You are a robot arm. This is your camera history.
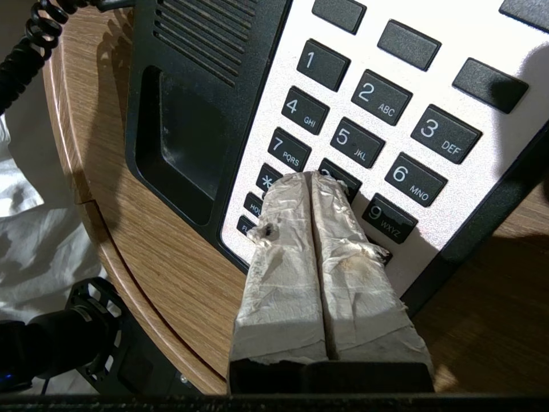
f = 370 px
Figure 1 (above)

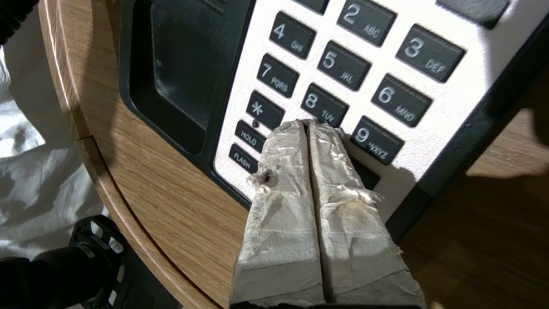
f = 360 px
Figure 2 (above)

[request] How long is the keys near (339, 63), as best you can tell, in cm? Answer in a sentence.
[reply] The overall length of the keys near (339, 63) works out to 1.5 cm.
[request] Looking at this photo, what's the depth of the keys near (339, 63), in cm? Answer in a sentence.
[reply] The keys near (339, 63) is at a depth of 10.8 cm.
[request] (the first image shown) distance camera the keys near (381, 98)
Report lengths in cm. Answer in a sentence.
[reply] The camera is separated from the keys near (381, 98) by 10.0 cm.
